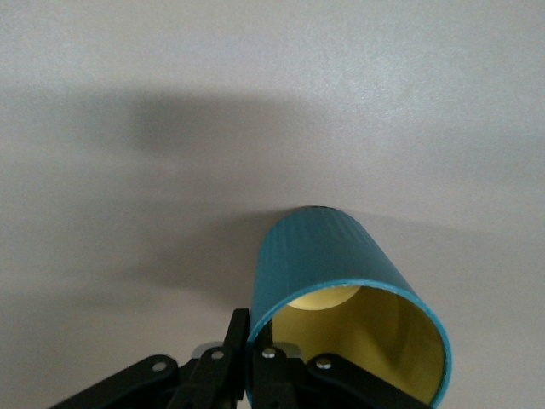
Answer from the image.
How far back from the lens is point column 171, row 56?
Around 176 mm.

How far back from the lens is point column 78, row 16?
Around 171 mm.

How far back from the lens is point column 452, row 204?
Around 199 mm.

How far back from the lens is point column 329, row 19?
Around 169 mm.

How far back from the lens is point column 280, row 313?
Around 201 mm.

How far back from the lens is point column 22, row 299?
Around 224 mm.

